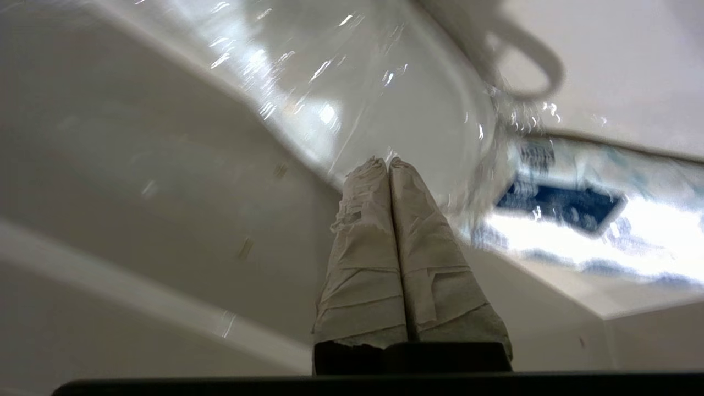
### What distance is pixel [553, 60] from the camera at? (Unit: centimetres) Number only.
19.7

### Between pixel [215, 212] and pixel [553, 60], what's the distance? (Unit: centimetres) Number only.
21.7

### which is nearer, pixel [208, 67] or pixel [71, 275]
pixel [71, 275]

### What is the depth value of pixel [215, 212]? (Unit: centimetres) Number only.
21.9

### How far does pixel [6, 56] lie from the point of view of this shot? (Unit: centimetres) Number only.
20.5

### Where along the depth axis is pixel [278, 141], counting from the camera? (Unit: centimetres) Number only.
25.3

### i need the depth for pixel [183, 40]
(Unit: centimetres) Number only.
23.3

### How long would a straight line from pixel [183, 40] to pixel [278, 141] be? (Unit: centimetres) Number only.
8.9

